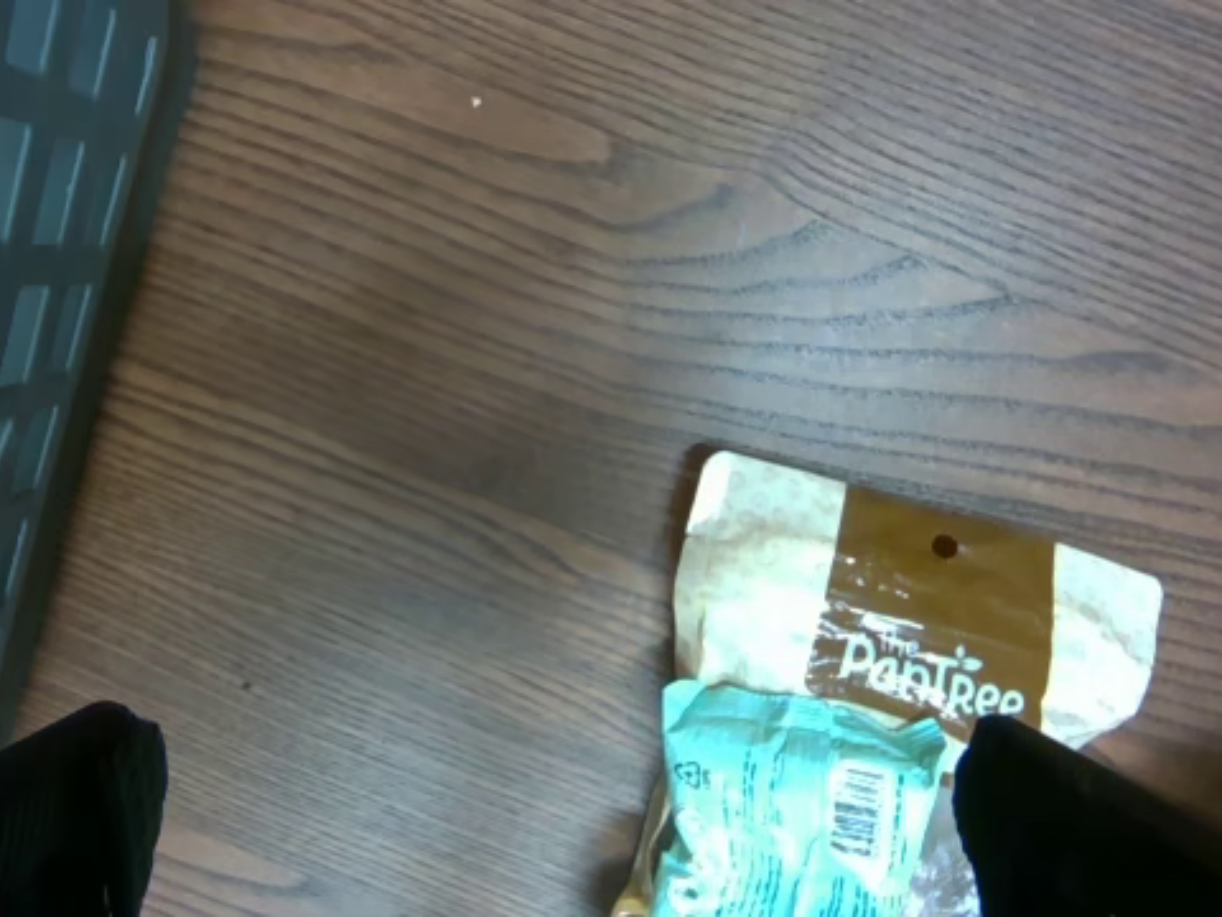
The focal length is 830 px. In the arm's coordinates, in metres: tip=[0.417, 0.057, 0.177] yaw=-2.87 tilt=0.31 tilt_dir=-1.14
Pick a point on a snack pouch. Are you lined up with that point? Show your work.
Snack pouch: pixel (803, 785)
Going straight down, the gripper lands at: (574, 480)
Gap right in the image ≈ 0.067 m
Gap up in the image ≈ -0.079 m
Image right, in the arm's axes = (cos(yaw), sin(yaw)) = (cos(-2.87), sin(-2.87)) = (-0.963, -0.268)
Image up, in the arm's axes = (-sin(yaw), cos(yaw)) = (0.268, -0.963)
Move = gap right × image right + gap up × image up = 0.067 × (-0.963, -0.268) + (-0.079) × (0.268, -0.963) = (-0.086, 0.058) m
Goal = tip + move = (0.417, 0.057) + (-0.086, 0.058) = (0.331, 0.115) m
Length of the move = √((-0.086)² + 0.058²) = 0.104 m
Lined up (within 0.02 m)? 0.104 ≥ 0.02, so no
